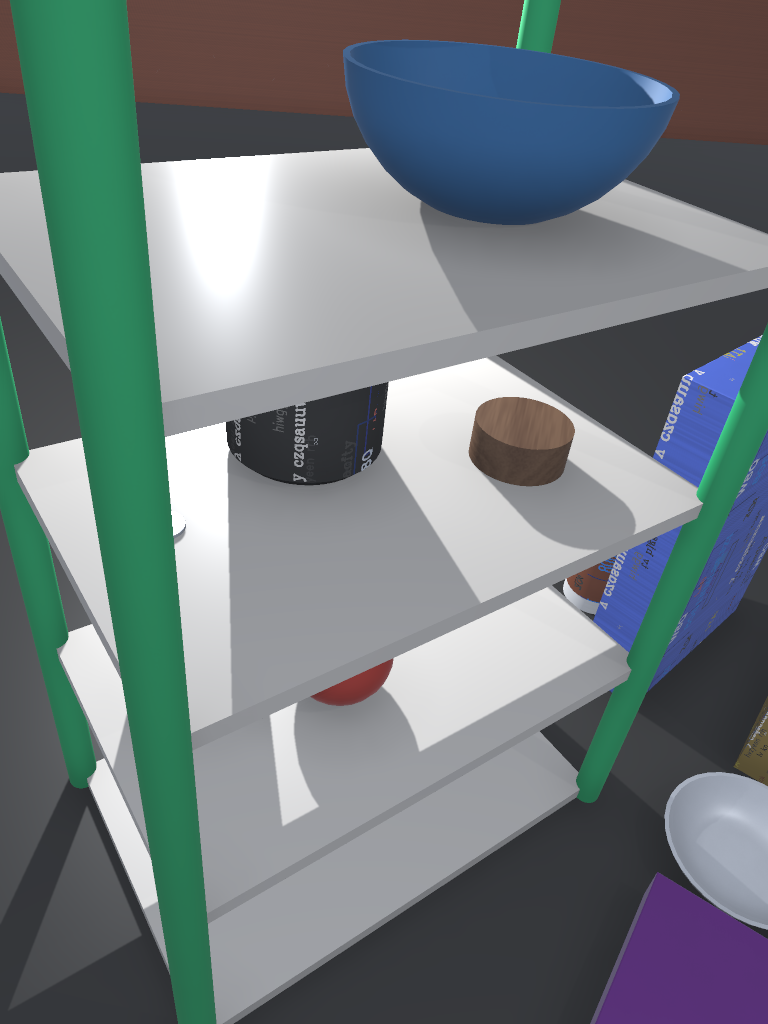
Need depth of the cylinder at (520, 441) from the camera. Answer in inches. 16.3
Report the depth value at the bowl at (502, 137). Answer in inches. 11.2
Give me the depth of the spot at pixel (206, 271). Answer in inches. 10.6
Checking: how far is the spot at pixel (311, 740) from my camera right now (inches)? 17.5
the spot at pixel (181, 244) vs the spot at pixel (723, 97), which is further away spot at pixel (723, 97)
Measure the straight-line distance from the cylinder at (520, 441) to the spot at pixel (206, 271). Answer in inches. 8.0
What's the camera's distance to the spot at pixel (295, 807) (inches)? 16.2
